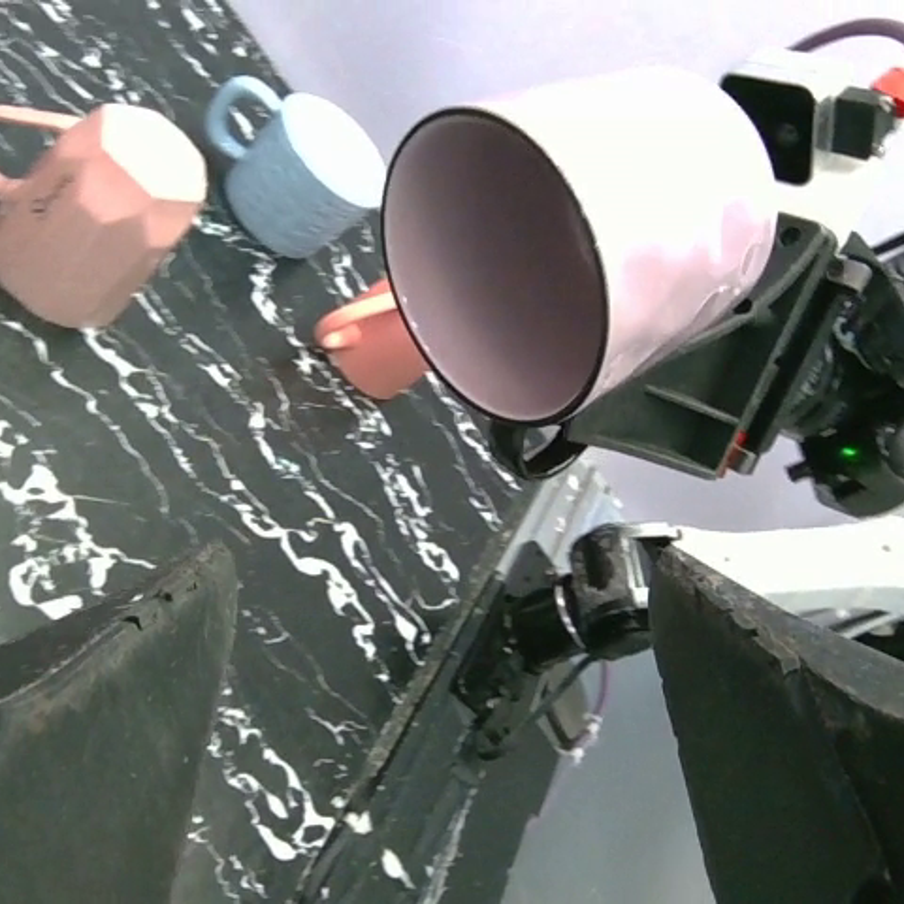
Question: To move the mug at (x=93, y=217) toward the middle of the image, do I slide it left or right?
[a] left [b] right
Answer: [b]

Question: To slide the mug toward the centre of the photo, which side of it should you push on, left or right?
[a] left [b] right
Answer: [a]

